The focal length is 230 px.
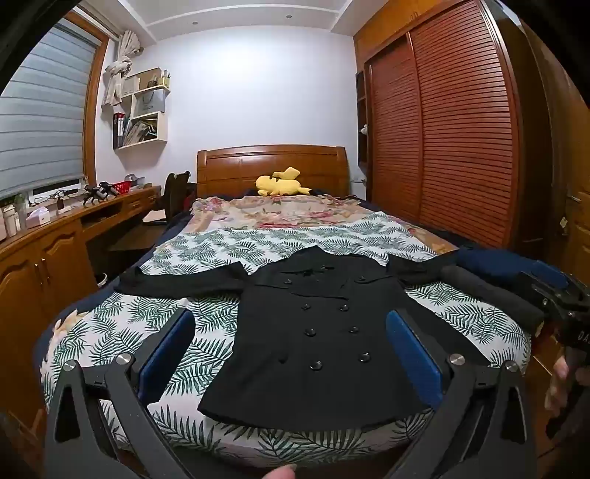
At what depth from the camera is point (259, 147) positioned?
181.9 cm

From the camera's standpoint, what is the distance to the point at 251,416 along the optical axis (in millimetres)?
231

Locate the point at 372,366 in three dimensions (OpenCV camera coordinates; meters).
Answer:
(0.128, 0.180, 0.302)

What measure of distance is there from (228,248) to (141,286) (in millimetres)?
358

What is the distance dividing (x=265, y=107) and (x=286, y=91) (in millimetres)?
259

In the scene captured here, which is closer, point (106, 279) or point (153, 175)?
point (106, 279)

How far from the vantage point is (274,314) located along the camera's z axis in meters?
0.464

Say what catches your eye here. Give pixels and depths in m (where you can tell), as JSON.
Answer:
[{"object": "slatted wardrobe", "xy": [450, 129], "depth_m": 0.777}, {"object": "black double-breasted coat", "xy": [318, 331], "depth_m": 0.410}, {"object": "leaf-print bed cover", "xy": [110, 342], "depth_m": 0.352}, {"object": "yellow plush toy", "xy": [279, 184], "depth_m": 1.733}, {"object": "wooden desk", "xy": [55, 235]}]

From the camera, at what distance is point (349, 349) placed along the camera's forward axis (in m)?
0.352

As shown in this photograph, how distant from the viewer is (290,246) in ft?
2.887

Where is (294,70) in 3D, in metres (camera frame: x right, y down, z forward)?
(0.056, -1.659, 1.640)

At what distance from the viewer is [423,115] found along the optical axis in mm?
956

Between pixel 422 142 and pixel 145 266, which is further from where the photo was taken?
pixel 422 142

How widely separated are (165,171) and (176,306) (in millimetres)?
1739

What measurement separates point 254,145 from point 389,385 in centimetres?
195.9

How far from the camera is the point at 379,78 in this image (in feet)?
4.230

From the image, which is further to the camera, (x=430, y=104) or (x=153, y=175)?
(x=153, y=175)

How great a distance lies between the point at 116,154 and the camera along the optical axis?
1.512 meters
